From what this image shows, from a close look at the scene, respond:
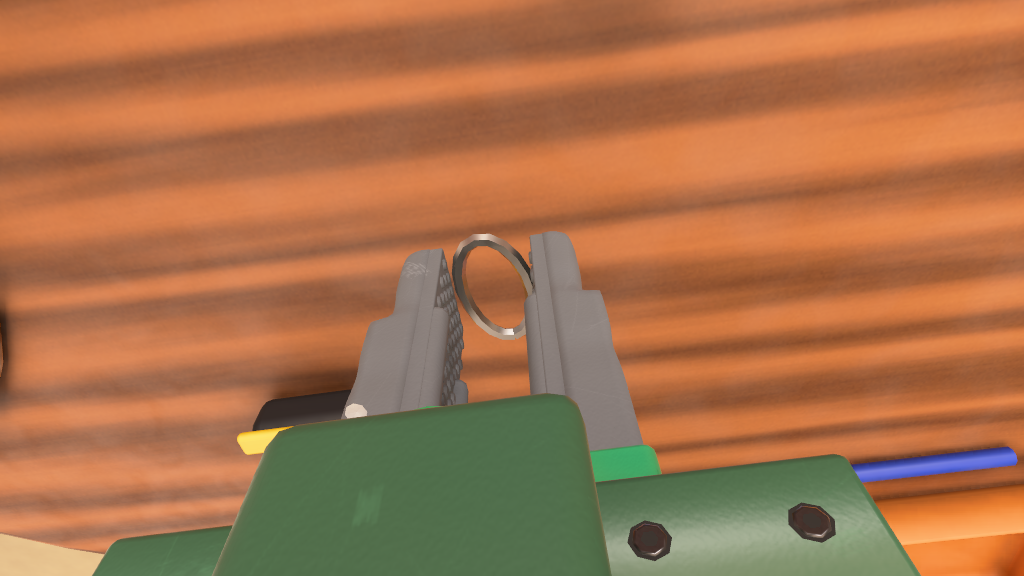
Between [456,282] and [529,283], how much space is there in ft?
0.063

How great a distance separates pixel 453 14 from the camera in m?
0.225

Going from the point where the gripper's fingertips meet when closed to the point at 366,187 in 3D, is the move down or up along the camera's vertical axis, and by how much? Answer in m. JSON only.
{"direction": "up", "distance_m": 0.045}

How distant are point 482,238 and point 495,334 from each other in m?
0.031

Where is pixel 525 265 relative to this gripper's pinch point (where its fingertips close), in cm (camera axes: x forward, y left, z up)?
(-0.7, -0.8, 0.5)

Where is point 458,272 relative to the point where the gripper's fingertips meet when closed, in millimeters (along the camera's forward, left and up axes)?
(-7, 9, 3)

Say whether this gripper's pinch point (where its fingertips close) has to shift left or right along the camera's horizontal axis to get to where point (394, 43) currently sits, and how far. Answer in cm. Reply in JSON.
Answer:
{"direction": "left", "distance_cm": 4.2}

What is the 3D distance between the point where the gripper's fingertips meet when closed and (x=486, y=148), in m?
0.114

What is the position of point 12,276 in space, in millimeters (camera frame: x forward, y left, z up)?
(285, 246, 6)

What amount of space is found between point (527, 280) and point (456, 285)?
0.019 meters

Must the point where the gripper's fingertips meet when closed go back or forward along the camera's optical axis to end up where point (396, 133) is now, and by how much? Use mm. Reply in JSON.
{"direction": "forward", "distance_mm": 92}

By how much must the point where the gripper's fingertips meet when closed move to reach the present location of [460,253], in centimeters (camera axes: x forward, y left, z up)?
(-1.0, 0.8, 0.8)

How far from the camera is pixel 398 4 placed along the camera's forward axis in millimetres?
223

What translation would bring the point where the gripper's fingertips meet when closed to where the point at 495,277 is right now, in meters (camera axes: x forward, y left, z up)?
(0.134, 0.004, 0.004)

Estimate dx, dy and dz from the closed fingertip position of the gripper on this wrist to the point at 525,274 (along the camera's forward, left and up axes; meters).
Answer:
(-0.006, -0.008, 0.003)

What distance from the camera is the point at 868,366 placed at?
0.330m

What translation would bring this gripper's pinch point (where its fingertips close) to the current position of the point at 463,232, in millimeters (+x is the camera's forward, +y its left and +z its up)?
(119, 18, 26)

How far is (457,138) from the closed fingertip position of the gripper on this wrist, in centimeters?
11.5

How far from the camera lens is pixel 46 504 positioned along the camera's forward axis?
381 millimetres

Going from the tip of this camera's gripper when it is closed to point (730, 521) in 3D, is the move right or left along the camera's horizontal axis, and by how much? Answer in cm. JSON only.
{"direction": "right", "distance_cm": 2.9}
